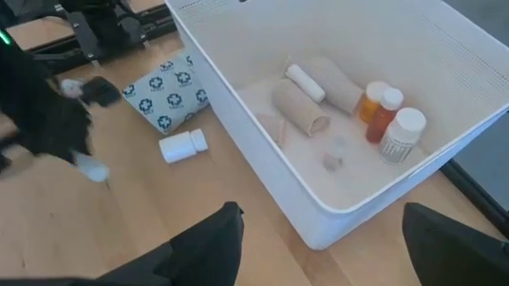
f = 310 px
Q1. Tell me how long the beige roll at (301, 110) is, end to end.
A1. 110mm

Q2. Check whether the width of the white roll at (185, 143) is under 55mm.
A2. yes

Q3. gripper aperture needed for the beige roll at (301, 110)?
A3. 51mm

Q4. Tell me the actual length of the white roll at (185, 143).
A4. 71mm

